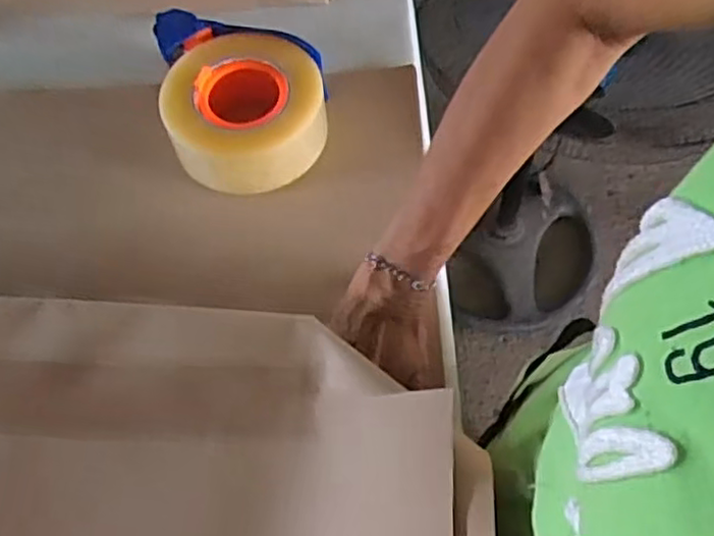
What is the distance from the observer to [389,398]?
39.7 centimetres

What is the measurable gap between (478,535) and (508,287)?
46.34 inches

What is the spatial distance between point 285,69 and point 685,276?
422mm

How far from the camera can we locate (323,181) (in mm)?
582

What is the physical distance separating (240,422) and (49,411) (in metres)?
0.120

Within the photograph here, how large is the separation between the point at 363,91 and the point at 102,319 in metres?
0.303

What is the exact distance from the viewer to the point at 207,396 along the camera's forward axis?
42.5cm

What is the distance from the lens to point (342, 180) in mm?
583

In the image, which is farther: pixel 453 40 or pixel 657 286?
pixel 453 40

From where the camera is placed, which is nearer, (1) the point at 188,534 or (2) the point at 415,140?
(1) the point at 188,534

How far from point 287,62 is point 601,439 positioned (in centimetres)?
42.8

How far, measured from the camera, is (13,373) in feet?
1.443

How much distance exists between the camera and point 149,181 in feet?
1.930

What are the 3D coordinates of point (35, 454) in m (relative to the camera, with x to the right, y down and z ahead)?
(-0.192, 0.111, 0.416)

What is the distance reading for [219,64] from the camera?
0.573 metres

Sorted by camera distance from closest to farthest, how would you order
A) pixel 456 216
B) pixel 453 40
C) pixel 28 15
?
pixel 456 216, pixel 28 15, pixel 453 40

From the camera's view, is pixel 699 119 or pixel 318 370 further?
pixel 699 119

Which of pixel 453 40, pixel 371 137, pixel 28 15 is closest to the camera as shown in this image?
pixel 371 137

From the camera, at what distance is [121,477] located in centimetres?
41.0

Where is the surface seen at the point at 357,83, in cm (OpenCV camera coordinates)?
(0.0, -16.5, 62.4)

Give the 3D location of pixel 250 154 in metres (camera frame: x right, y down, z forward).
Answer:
(-0.083, -0.088, 0.539)

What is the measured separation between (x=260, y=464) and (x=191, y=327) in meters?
0.104

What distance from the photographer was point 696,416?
20.6 cm
